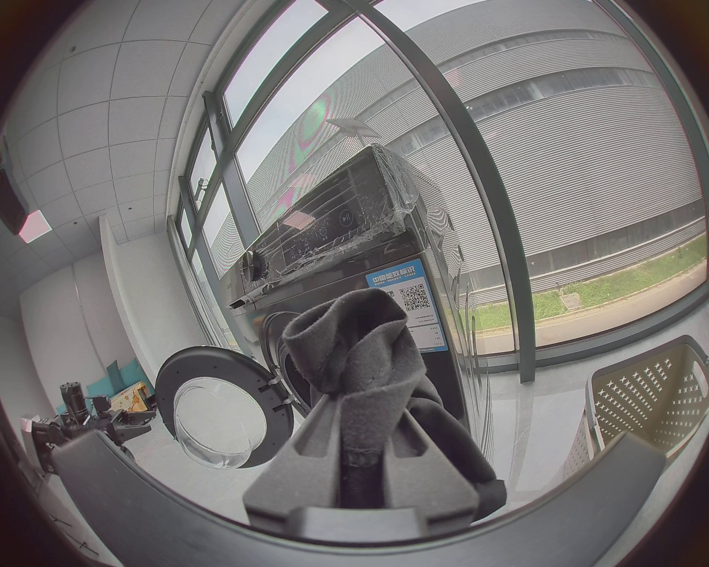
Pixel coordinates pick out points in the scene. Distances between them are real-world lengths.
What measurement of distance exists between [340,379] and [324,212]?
19.1 cm

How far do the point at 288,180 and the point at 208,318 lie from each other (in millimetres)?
2687

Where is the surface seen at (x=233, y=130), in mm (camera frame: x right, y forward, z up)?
(-1028, 1168, 1288)

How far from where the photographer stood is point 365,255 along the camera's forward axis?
0.207m

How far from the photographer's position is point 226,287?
1.546 ft

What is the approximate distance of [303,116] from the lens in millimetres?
918

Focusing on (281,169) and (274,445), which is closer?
(274,445)

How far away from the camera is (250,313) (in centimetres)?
42.9

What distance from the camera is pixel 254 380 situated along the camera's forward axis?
45.5cm

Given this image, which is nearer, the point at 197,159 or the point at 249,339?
the point at 249,339

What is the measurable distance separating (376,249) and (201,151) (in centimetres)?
271.3

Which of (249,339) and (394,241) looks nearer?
(394,241)

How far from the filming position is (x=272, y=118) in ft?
3.303

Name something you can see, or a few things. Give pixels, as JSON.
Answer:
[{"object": "beige perforated laundry basket", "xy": [653, 394]}]

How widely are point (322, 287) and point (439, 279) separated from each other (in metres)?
0.150

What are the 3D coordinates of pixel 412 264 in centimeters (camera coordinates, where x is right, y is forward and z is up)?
(5.7, 18.5, 1.9)

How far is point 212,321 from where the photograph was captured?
2615mm

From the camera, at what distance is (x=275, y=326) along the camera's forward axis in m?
0.399
